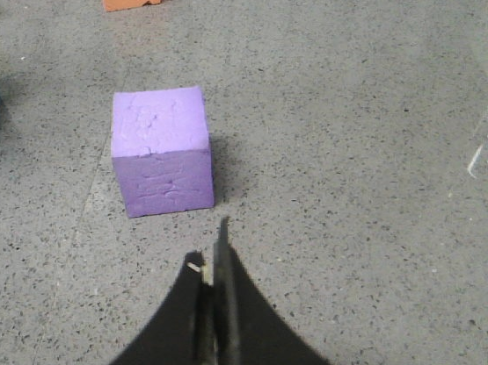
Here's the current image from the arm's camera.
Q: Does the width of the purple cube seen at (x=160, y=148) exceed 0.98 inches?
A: yes
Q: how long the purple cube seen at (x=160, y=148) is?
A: 3.2 inches
